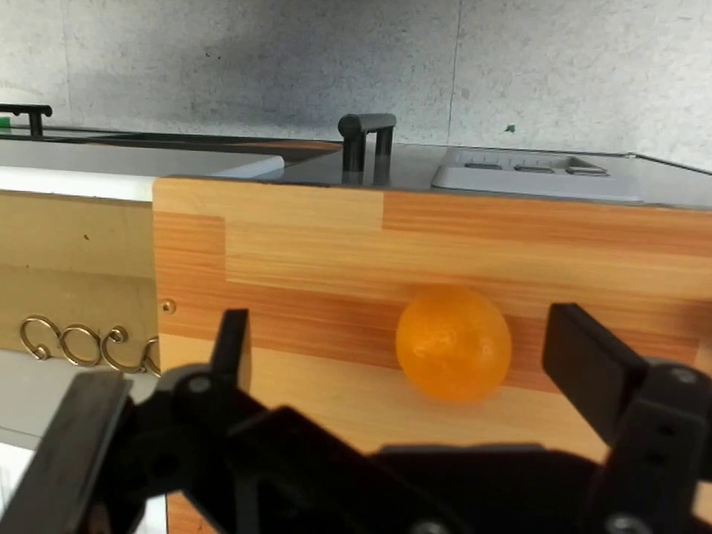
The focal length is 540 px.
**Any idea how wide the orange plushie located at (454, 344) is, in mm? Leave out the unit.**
46

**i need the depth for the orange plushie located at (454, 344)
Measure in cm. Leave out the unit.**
20.8

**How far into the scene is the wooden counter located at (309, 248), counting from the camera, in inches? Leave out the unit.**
9.2

